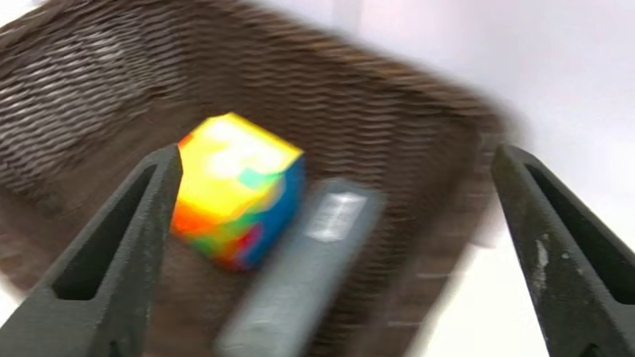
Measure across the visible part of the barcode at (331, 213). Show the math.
True size: about 2.2 cm
Edge pixels: (319, 207), (351, 224)
Size in pixels = sqrt((351 - 319)^2 + (224 - 207)^2) = 36 px
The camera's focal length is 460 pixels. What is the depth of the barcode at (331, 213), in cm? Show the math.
Distance = focal length * true size / size in pixels = 460 * 2.2 / 36 = 28.1 cm
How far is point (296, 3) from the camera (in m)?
0.291
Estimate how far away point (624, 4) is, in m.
0.185
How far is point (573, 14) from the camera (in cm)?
19.7
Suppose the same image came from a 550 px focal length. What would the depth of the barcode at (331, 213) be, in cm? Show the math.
Distance = focal length * true size / size in pixels = 550 * 2.2 / 36 = 33.6 cm
